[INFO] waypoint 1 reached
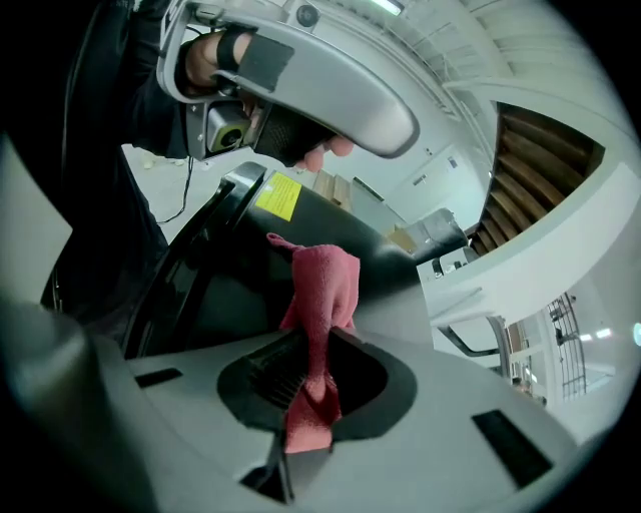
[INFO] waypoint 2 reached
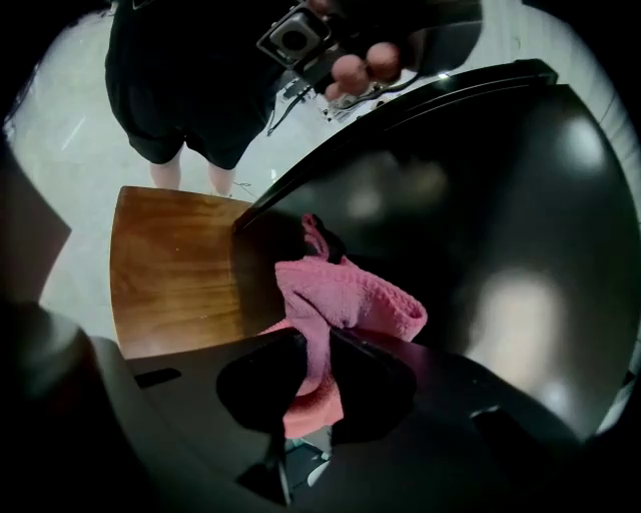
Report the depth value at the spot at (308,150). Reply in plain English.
Looking through the camera, the spot at (308,150) is about 4.3 ft away.

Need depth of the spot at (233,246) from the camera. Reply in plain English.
The distance between the camera and the spot at (233,246) comes out to 0.9 ft.

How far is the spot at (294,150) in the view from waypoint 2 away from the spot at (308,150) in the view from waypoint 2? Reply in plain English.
The distance from the spot at (294,150) in the view from waypoint 2 to the spot at (308,150) in the view from waypoint 2 is 0.5 ft.

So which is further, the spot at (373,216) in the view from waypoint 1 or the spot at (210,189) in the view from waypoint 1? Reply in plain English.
Between the spot at (373,216) in the view from waypoint 1 and the spot at (210,189) in the view from waypoint 1, the object deeper in the scene is the spot at (373,216) in the view from waypoint 1.

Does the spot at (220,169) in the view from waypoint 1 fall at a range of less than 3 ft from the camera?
No.

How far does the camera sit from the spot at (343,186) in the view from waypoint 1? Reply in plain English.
The spot at (343,186) in the view from waypoint 1 has a depth from the camera of 9.3 ft.

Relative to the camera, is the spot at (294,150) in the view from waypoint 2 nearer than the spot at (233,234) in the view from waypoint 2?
No.

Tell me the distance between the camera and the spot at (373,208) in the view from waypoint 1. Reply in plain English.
The z-distance from the camera to the spot at (373,208) in the view from waypoint 1 is 9.7 ft.

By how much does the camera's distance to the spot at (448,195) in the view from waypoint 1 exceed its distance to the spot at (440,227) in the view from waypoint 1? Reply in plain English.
The distance from the camera to the spot at (448,195) in the view from waypoint 1 minus the distance to the spot at (440,227) in the view from waypoint 1 comes out to 3.5 ft.

